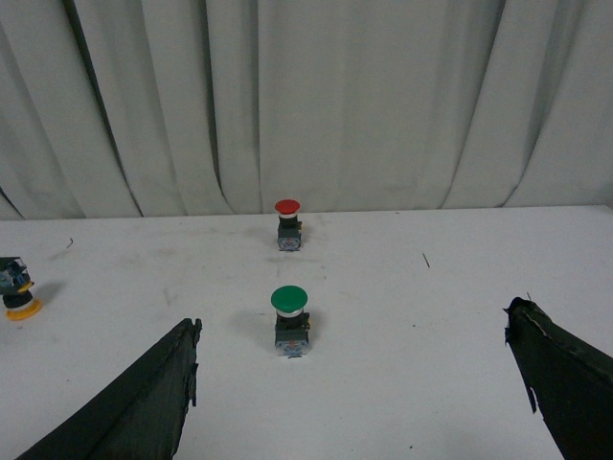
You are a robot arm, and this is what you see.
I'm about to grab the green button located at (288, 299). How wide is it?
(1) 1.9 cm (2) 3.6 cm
(2)
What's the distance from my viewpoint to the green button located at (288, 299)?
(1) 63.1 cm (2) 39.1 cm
(2)
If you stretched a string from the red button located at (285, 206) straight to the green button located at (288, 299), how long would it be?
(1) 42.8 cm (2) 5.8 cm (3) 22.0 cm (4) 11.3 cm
(3)
